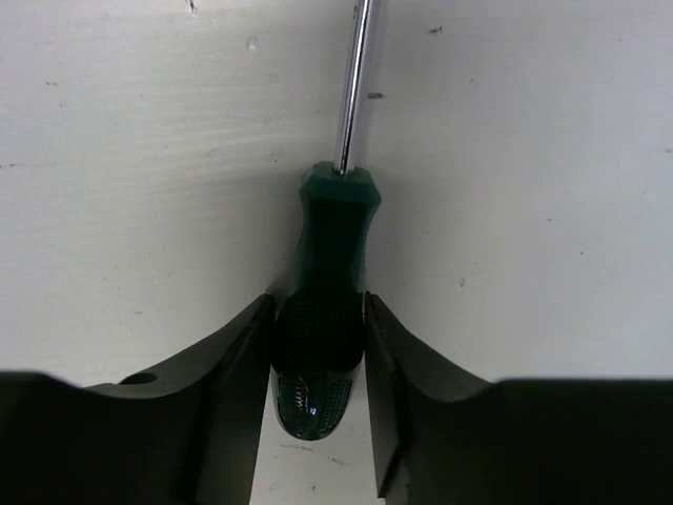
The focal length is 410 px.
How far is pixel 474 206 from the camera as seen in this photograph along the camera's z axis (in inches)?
5.16

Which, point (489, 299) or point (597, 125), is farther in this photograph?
point (489, 299)

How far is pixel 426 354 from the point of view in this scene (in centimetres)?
9.2

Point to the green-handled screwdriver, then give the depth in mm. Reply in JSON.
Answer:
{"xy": [321, 305], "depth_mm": 121}

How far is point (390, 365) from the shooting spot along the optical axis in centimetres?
8.5

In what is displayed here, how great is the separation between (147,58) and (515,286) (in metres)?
0.136

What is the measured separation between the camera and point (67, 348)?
15.0cm

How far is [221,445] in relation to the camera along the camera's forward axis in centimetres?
7.8

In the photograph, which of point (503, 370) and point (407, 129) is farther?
point (503, 370)

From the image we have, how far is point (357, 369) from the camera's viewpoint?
135 millimetres

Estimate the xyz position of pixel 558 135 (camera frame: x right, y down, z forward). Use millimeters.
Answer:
(66, -37, 121)

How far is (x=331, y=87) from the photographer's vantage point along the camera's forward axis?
110 mm

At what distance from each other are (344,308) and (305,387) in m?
0.030

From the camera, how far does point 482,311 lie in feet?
0.508

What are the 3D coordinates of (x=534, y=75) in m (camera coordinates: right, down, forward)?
(0.054, -0.050, 0.111)

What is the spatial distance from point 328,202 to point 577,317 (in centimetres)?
11.5

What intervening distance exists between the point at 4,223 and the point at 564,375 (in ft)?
0.709

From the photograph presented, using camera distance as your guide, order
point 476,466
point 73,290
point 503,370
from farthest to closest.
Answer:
point 503,370, point 73,290, point 476,466
